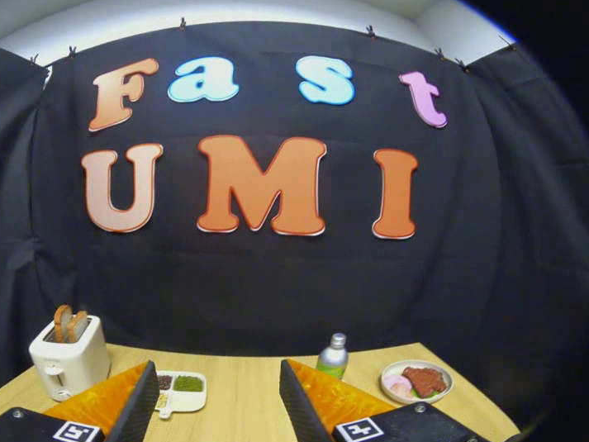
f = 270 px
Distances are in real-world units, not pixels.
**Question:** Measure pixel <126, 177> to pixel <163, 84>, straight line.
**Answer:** around 15.0 inches

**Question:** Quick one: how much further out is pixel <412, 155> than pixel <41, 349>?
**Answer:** around 20.9 inches

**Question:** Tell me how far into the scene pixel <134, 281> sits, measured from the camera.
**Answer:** around 28.0 inches

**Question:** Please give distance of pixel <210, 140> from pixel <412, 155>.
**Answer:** around 24.3 inches

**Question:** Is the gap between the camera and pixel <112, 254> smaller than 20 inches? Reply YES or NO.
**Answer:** NO

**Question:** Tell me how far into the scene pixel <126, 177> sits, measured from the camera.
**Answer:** around 27.6 inches

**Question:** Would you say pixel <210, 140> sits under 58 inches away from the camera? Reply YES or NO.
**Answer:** YES

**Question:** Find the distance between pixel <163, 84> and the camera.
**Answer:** around 27.9 inches

